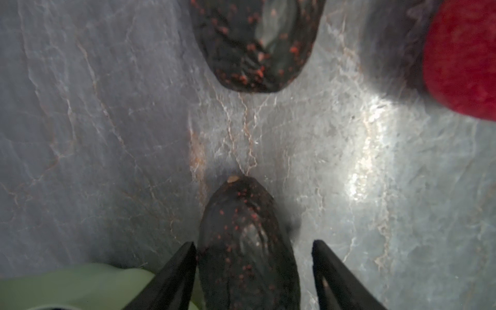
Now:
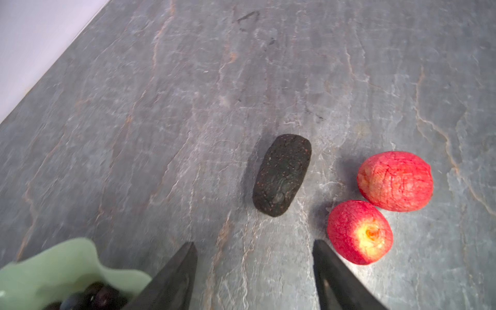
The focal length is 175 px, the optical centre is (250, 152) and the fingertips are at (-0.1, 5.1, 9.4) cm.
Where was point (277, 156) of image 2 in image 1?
out of view
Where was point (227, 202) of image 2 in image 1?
[175, 101]
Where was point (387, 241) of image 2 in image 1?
out of view
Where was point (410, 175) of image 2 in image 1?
out of view
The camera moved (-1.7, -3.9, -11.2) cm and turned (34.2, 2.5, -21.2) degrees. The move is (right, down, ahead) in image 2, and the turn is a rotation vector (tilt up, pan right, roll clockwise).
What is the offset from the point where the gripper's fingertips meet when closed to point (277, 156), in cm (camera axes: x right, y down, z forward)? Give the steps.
Match in image 1: out of view, so can't triangulate
Estimated depth ≈ 17.6 cm
Right of the camera = (x − centre x) × depth ÷ focal length = (277 − 250) × 17.6 ÷ 175 = 2.7 cm
Down from the camera = (y − centre y) × depth ÷ focal length = (156 − 152) × 17.6 ÷ 175 = 0.4 cm
Offset = (right, down, depth) − fingertips = (2.7, 0.4, 17.6) − (-0.1, 5.1, 9.4) = (2.8, -4.7, 8.2) cm
Is that point where the fingertips would close? no
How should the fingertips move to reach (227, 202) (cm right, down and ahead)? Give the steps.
Match in image 1: (175, 101)
Lens distortion: small
Without the rotation = (175, 101) rotated by (-34.2, -2.5, 21.2) degrees = (173, 181)
Parallax in x = 173 − 227 = -54 px
Pixels from centre = 173 − 250 = -77 px
Depth = (focal length × move right − pixels from centre × move ahead) ÷ parallax = (175 × (-1.7) − (-77) × (-11.2)) ÷ (-54) = (-297.5 − 862.4) ÷ (-54) = -1159.9 ÷ (-54) = 21.5 cm
Right of the camera ≈ -2.8 cm
Down from the camera ≈ 5.7 cm
Offset = (right, down, depth) − fingertips = (-2.8, 5.7, 21.5) − (-0.1, 5.1, 9.4) = (-2.7, 0.6, 12.1) cm
Is that point where the fingertips would close? no
